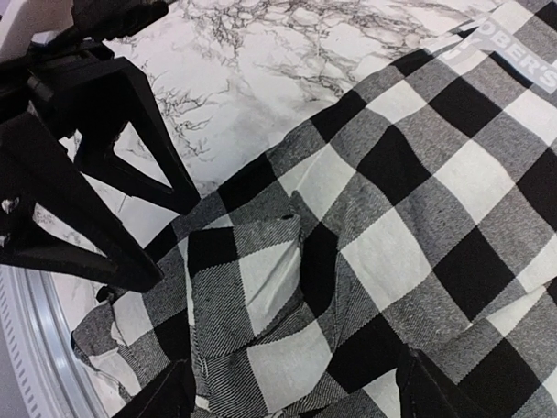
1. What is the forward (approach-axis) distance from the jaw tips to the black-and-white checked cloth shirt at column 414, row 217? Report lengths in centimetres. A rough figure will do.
8 cm in the pointing direction.
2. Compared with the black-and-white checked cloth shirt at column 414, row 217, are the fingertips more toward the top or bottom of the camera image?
The fingertips are closer to the bottom edge than the black-and-white checked cloth shirt at column 414, row 217.
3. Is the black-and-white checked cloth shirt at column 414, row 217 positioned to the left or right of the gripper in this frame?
Hmm, right.
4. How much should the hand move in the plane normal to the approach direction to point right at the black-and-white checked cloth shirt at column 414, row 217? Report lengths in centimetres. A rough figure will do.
It's 7 cm to the right and 2 cm up in the gripper's frame.
